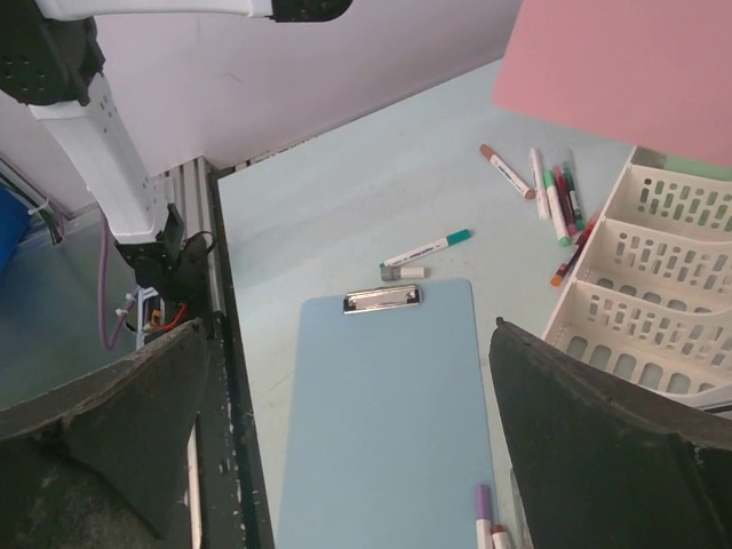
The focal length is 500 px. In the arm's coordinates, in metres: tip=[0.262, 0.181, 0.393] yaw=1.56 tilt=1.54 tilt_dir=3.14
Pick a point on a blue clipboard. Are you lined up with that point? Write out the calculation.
Blue clipboard: pixel (387, 458)
Spot straight below the gripper: (463, 540)
Offset right in the picture ≈ -0.068 m
Offset up in the picture ≈ 0.079 m
Picture right, in the arm's axes = (cos(yaw), sin(yaw)) = (cos(1.56), sin(1.56)) = (0.011, 1.000)
Picture up, in the arm's axes = (-sin(yaw), cos(yaw)) = (-1.000, 0.011)
Move = offset right × picture right + offset up × picture up = -0.068 × (0.011, 1.000) + 0.079 × (-1.000, 0.011) = (-0.080, -0.067) m
Target = tip + move = (0.262, 0.181) + (-0.080, -0.067) = (0.182, 0.114) m
Distance to move = √((-0.080)² + (-0.067)²) = 0.104 m
Lined up (within 0.02 m)? 0.104 ≥ 0.02, so no
